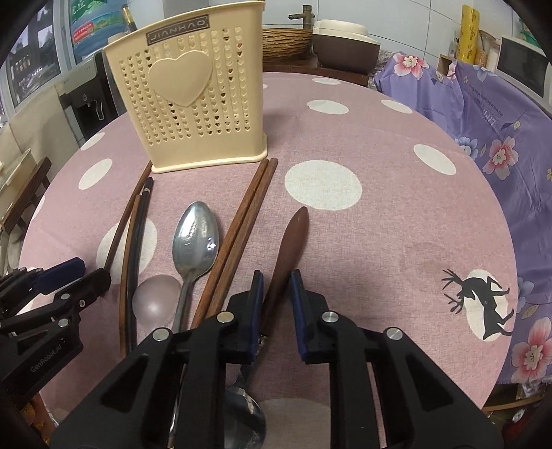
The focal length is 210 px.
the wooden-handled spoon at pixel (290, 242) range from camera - 0.145 m
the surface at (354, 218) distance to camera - 0.162 m
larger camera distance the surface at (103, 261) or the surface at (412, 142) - the surface at (412, 142)
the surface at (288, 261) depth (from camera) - 0.136 m
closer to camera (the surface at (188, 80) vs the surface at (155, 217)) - the surface at (188, 80)
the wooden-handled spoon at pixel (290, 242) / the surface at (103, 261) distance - 0.163 m
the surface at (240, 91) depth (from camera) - 0.150 m
